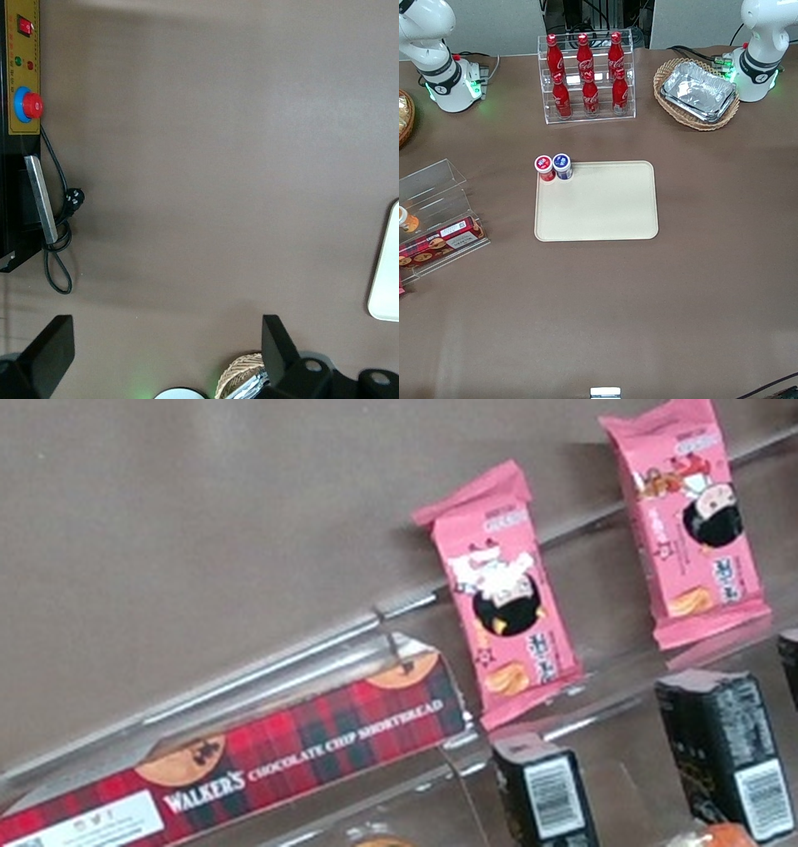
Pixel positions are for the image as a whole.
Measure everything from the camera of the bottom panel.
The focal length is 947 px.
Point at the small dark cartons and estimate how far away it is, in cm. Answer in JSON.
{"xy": [733, 755], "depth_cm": 40.1}
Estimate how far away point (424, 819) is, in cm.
51.1
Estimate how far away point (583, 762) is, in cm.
53.1
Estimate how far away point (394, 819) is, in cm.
51.2
